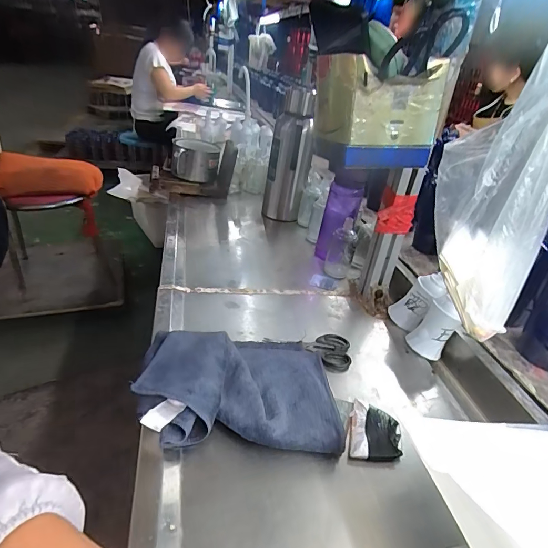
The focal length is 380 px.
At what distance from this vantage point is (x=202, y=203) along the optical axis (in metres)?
1.04

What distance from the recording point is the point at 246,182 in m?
1.16

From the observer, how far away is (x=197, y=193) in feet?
3.47

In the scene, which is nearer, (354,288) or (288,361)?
(288,361)

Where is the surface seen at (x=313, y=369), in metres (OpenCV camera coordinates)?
(0.055, 0.134, 0.525)

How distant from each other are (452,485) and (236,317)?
1.341 ft

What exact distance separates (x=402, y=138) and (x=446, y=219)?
6.83 inches

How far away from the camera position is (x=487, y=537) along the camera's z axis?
0.26 meters

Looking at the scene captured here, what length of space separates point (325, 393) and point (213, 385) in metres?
0.15

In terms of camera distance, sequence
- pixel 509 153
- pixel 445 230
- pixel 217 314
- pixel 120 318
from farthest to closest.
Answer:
pixel 120 318 > pixel 217 314 > pixel 445 230 > pixel 509 153

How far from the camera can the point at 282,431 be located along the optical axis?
41.5 cm

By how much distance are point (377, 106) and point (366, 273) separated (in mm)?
302

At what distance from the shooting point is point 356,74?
1.546 ft

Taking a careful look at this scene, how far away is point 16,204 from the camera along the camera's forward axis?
1349 mm

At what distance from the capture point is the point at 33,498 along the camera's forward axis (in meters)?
0.26

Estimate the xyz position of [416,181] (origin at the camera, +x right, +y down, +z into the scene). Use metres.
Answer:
(0.230, -0.150, 0.607)

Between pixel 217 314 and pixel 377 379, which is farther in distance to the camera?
pixel 217 314

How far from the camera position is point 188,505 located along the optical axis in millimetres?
358

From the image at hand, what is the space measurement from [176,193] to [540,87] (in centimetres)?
86.3

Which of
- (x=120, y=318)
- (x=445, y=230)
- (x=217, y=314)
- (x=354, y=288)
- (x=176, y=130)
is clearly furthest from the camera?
(x=176, y=130)

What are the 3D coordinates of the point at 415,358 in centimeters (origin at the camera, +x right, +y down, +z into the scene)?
(22.8, 13.6, 60.4)

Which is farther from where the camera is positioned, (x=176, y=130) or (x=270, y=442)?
(x=176, y=130)

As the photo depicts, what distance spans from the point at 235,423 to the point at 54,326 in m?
1.36
